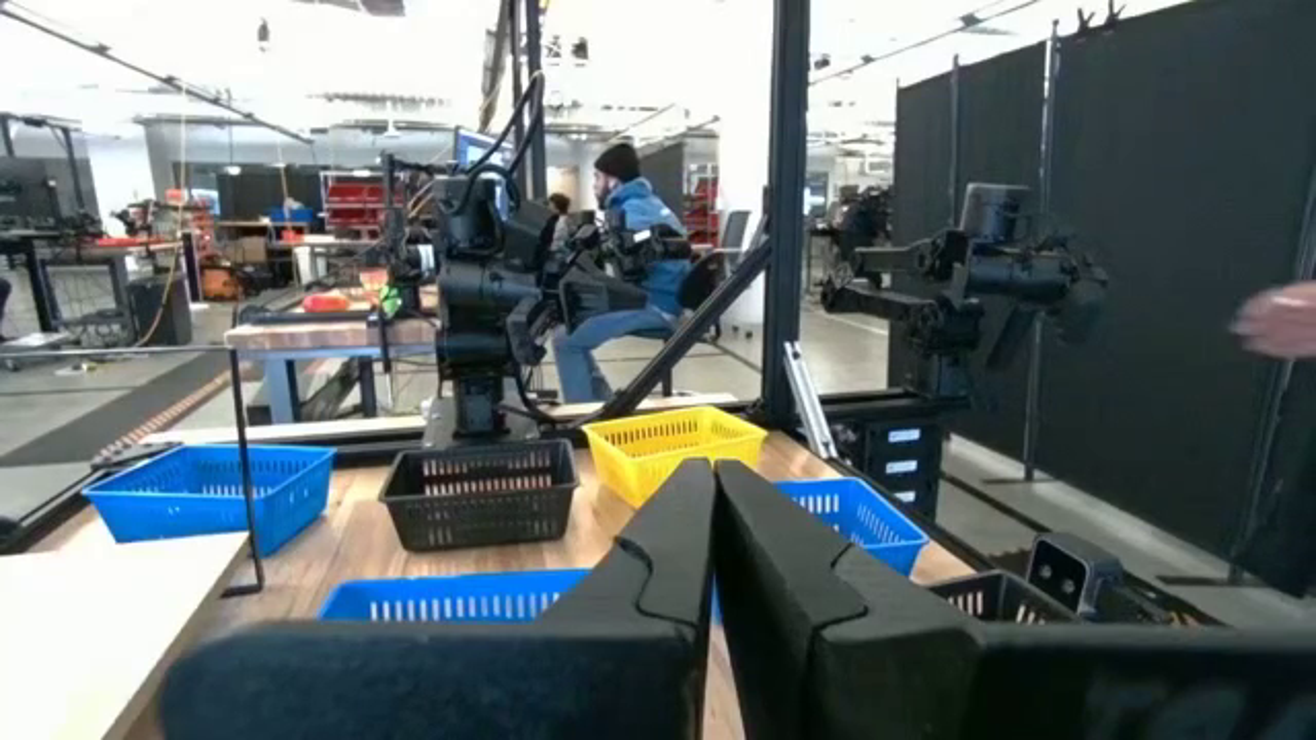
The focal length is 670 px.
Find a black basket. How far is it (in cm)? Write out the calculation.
Location: (473, 496)
Edge pixels: (387, 503), (574, 488)
Size in pixels = √((574 − 387)² + (503 − 488)²) = 188 px
True size ≈ 14.6 cm
Distance = focal length × true size ÷ size in pixels = 670 × 14.6 ÷ 188 = 52.0 cm
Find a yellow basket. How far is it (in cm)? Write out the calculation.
Location: (624, 459)
Edge pixels: (595, 468), (764, 440)
Size in pixels = √((764 − 595)² + (468 − 440)²) = 171 px
True size ≈ 17.0 cm
Distance = focal length × true size ÷ size in pixels = 670 × 17.0 ÷ 171 = 66.6 cm
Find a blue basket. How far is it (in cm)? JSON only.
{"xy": [208, 506], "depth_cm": 50.5}
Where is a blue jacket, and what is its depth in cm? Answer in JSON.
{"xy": [665, 274], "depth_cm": 66.1}
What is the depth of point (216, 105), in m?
3.64
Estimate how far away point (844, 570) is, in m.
0.07
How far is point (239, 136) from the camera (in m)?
3.74
